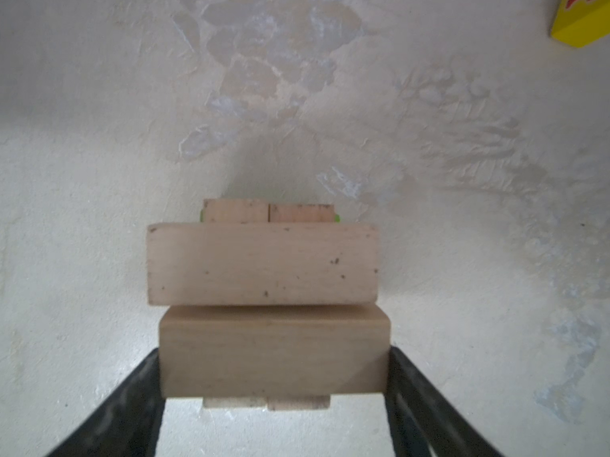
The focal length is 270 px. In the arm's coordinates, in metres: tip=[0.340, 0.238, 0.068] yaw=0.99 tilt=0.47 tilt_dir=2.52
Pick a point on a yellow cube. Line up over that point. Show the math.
Yellow cube: at (584, 20)
Going straight down, the gripper lands at: (271, 368)
Offset right in the picture ~ 0.157 m
Offset up in the picture ~ 0.140 m
Picture right, in the arm's axes = (cos(yaw), sin(yaw)) = (cos(0.99), sin(0.99)) = (0.549, 0.836)
Picture up, in the arm's axes = (-sin(yaw), cos(yaw)) = (-0.836, 0.549)
Move = offset right * picture right + offset up * picture up = 0.157 * (0.549, 0.836) + 0.140 * (-0.836, 0.549) = (-0.031, 0.208) m
New position = tip + move = (0.340, 0.238) + (-0.031, 0.208) = (0.309, 0.446) m
Distance to move = sqrt((-0.031)**2 + 0.208**2) = 0.210 m
Lined up before moving (within 0.02 m)? 0.210 >= 0.02, so no
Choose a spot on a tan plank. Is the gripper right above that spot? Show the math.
Tan plank: at (213, 263)
Going straight down, the gripper lands at: (271, 368)
Offset right in the picture ~ -0.019 m
Offset up in the picture ~ 0.036 m
Picture right, in the arm's axes = (cos(yaw), sin(yaw)) = (cos(0.99), sin(0.99)) = (0.549, 0.836)
Picture up, in the arm's axes = (-sin(yaw), cos(yaw)) = (-0.836, 0.549)
Move = offset right * picture right + offset up * picture up = -0.019 * (0.549, 0.836) + 0.036 * (-0.836, 0.549) = (-0.041, 0.004) m
New position = tip + move = (0.340, 0.238) + (-0.041, 0.004) = (0.299, 0.242) m
Distance to move = sqrt((-0.041)**2 + 0.004**2) = 0.041 m
Lined up (within 0.02 m)? 0.041 >= 0.02, so no
